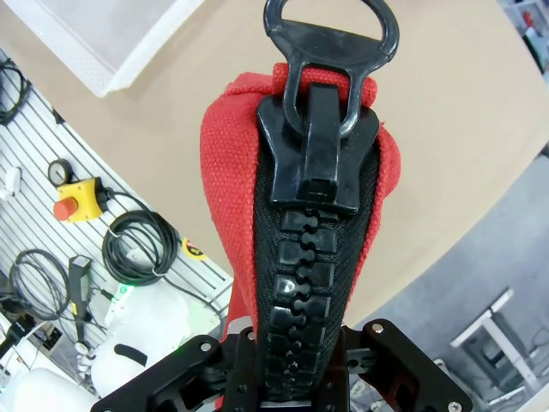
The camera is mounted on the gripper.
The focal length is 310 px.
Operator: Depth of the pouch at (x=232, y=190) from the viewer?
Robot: 8 cm.
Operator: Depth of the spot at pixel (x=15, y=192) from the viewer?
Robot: 54 cm.
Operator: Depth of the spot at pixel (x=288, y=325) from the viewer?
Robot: 7 cm.
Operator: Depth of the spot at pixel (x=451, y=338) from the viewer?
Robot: 168 cm.
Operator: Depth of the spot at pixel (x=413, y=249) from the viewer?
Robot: 44 cm.
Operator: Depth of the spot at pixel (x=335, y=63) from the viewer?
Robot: 7 cm.
